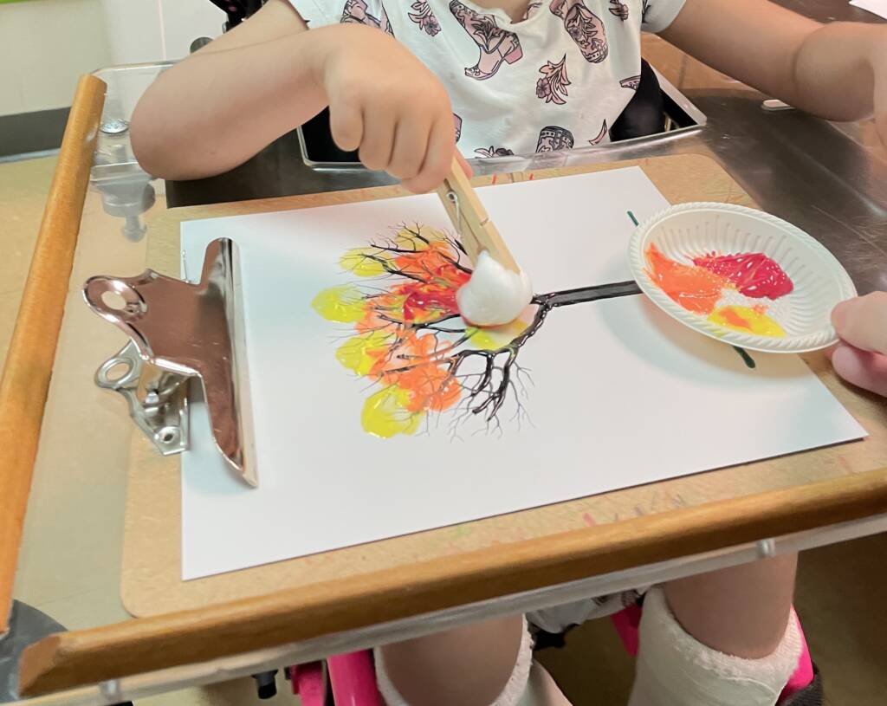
what is distance between the wooden clothespin at (473,219) and the white paper sheet at (570,398)
I need it in cm. Leave out the unit.
11.0
what is distance between the metal clip at (183,352) and the paper plate at (740,275)
I need it in cm. Leave out the unit.
29.4
what is distance between the point at (841,87) and the point at (534,365)
I need it in cm. Leave out the unit.
31.2
what is distance between the point at (100,588) and the point at (62,497)
I need it in cm. Leave out the unit.
5.3
What distance separates the wooden clothespin from the camera, in cm? Leave out the unit.
60.9
What depth does the camera see the white paper sheet at (570,398) at, in cm? Leave out the unit.
56.1
Measure how much further back the paper plate at (740,275) is relative to the metal clip at (183,352). I need it in cm. Leave out the unit.
8.9
What distance separates the point at (534,365) from the camera, in cm? Leave out the unit.
57.7
